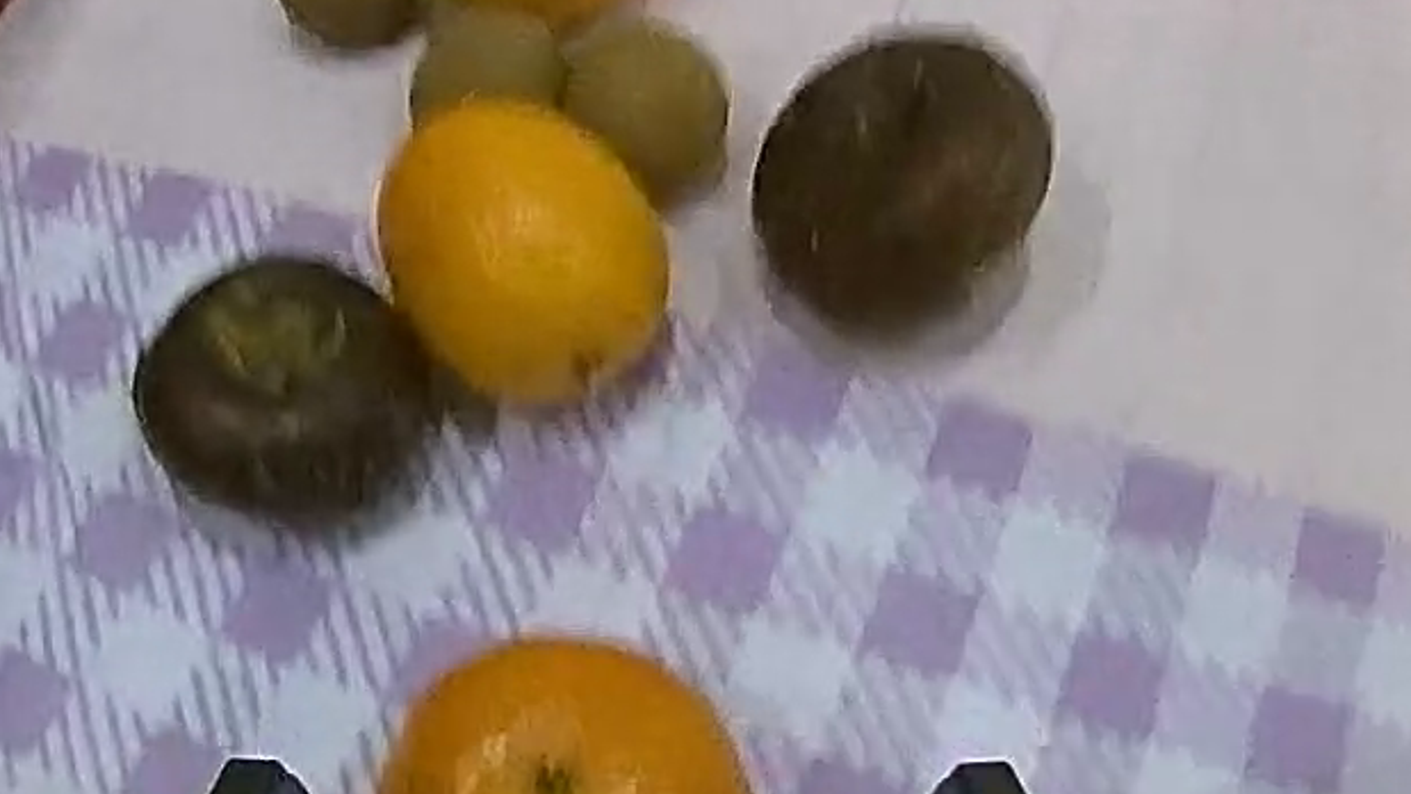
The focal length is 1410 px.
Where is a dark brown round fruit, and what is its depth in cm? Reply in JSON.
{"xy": [908, 165], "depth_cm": 17.0}
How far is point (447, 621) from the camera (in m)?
0.174
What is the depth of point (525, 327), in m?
0.168
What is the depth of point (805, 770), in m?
0.161
